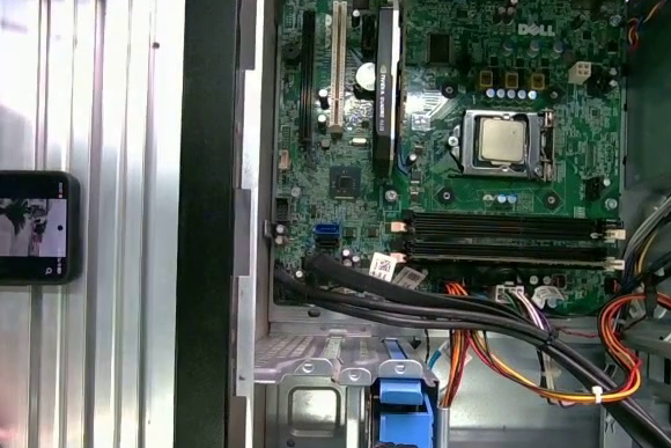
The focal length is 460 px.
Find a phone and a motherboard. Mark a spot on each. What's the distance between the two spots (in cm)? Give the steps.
Phone: at (39, 200), depth ≈ 31.6 cm
Motherboard: at (448, 147), depth ≈ 32.1 cm
Offset in the image plane ≈ 28.8 cm
Depth offset = 32.1 - 31.6 = 0.5 cm
Straight-line distance = √(offset in the image plane² + depth offset²) = √(28.8² + 0.5²) = 28.8 cm
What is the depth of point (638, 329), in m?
0.312
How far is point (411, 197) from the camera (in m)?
0.319
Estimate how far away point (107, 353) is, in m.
0.331
